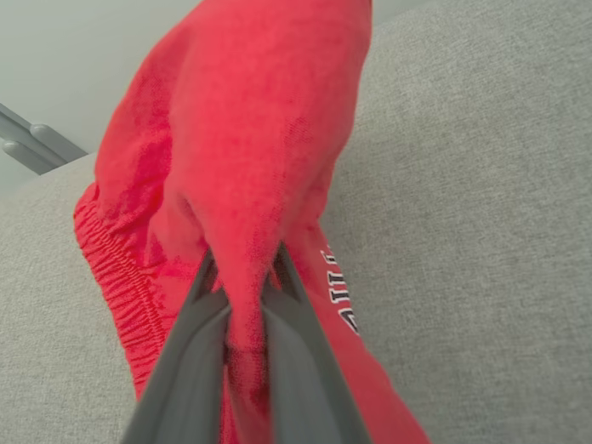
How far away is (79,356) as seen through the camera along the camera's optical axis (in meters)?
0.233

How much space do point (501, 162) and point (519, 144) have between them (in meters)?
0.011

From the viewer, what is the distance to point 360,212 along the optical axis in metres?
0.211

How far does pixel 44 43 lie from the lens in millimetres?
525

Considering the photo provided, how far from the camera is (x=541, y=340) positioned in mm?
163

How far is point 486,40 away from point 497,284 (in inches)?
5.36

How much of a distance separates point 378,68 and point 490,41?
2.27 inches

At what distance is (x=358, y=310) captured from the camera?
190 mm

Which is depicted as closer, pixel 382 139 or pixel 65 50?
pixel 382 139

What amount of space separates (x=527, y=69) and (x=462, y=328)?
0.431 ft

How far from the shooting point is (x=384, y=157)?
22.1 cm

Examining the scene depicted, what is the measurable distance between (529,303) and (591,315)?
0.019m

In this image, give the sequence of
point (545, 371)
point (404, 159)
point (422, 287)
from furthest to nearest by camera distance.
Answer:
point (404, 159), point (422, 287), point (545, 371)

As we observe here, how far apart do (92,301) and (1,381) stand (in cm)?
8.3

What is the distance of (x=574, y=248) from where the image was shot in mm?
173

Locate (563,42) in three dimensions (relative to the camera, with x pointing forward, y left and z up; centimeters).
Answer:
(21.6, -12.8, 8.7)

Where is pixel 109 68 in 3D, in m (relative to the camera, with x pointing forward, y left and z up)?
(0.576, 0.273, 0.226)

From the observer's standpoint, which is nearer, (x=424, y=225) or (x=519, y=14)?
(x=424, y=225)

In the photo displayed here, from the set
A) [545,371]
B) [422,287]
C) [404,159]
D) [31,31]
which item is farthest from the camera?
[31,31]

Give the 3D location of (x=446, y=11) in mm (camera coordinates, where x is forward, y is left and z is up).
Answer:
(258, -89, 125)

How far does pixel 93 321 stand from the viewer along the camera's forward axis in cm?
24.1

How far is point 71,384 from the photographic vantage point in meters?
0.226
